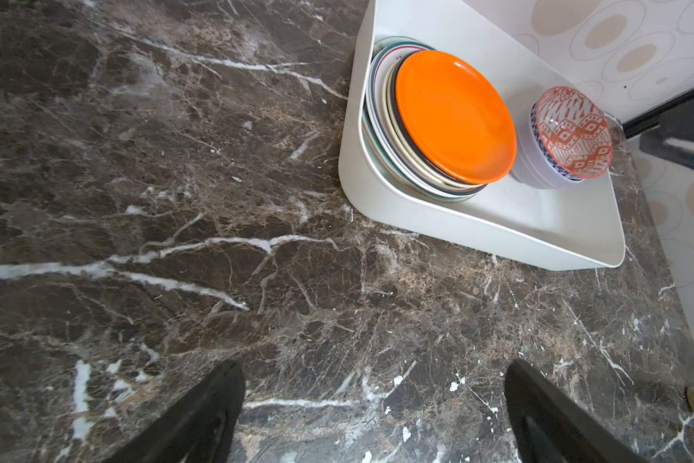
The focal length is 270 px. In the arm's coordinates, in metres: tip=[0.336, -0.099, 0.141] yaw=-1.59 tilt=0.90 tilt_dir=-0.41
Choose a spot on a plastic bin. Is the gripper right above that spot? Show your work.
Plastic bin: pixel (490, 234)
Going straight down, the gripper lands at: (295, 352)
Gap right in the picture: about 0.155 m
Gap up in the picture: about 0.092 m
Picture right, in the arm's axes = (cos(yaw), sin(yaw)) = (cos(-1.59), sin(-1.59)) = (-0.019, -1.000)
Picture up, in the arm's axes = (-sin(yaw), cos(yaw)) = (1.000, -0.019)
Move = gap right * picture right + gap up * picture up = 0.155 * (-0.019, -1.000) + 0.092 * (1.000, -0.019) = (0.089, -0.157) m
New position = tip + move = (0.336, -0.099) + (0.089, -0.157) = (0.425, -0.256) m
Length of the move = sqrt(0.089^2 + (-0.157)^2) = 0.180 m
Lined up (within 0.02 m)? 0.180 >= 0.02, so no
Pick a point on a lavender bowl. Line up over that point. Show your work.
Lavender bowl: pixel (527, 160)
Going straight down, the gripper lands at: (295, 352)
Gap right in the picture: about 0.257 m
Gap up in the picture: about 0.202 m
Picture right, in the arm's axes = (cos(yaw), sin(yaw)) = (cos(-1.59), sin(-1.59)) = (-0.019, -1.000)
Picture up, in the arm's axes = (-sin(yaw), cos(yaw)) = (1.000, -0.019)
Move = gap right * picture right + gap up * picture up = 0.257 * (-0.019, -1.000) + 0.202 * (1.000, -0.019) = (0.197, -0.261) m
New position = tip + move = (0.336, -0.099) + (0.197, -0.261) = (0.533, -0.360) m
Length of the move = sqrt(0.197^2 + (-0.261)^2) = 0.327 m
Lined up already (within 0.02 m)? 0.327 >= 0.02, so no
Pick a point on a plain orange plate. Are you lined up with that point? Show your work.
Plain orange plate: pixel (453, 115)
Going straight down, the gripper lands at: (295, 352)
Gap right in the picture: about 0.135 m
Gap up in the picture: about 0.218 m
Picture right, in the arm's axes = (cos(yaw), sin(yaw)) = (cos(-1.59), sin(-1.59)) = (-0.019, -1.000)
Picture up, in the arm's axes = (-sin(yaw), cos(yaw)) = (1.000, -0.019)
Move = gap right * picture right + gap up * picture up = 0.135 * (-0.019, -1.000) + 0.218 * (1.000, -0.019) = (0.215, -0.139) m
New position = tip + move = (0.336, -0.099) + (0.215, -0.139) = (0.551, -0.238) m
Length of the move = sqrt(0.215^2 + (-0.139)^2) = 0.256 m
Lined up (within 0.02 m)? 0.256 >= 0.02, so no
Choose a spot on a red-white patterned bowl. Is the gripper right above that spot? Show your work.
Red-white patterned bowl: pixel (573, 133)
Going straight down, the gripper lands at: (295, 352)
Gap right in the picture: about 0.343 m
Gap up in the picture: about 0.256 m
Picture right, in the arm's axes = (cos(yaw), sin(yaw)) = (cos(-1.59), sin(-1.59)) = (-0.019, -1.000)
Picture up, in the arm's axes = (-sin(yaw), cos(yaw)) = (1.000, -0.019)
Move = gap right * picture right + gap up * picture up = 0.343 * (-0.019, -1.000) + 0.256 * (1.000, -0.019) = (0.249, -0.348) m
New position = tip + move = (0.336, -0.099) + (0.249, -0.348) = (0.585, -0.447) m
Length of the move = sqrt(0.249^2 + (-0.348)^2) = 0.428 m
Lined up (within 0.02 m)? 0.428 >= 0.02, so no
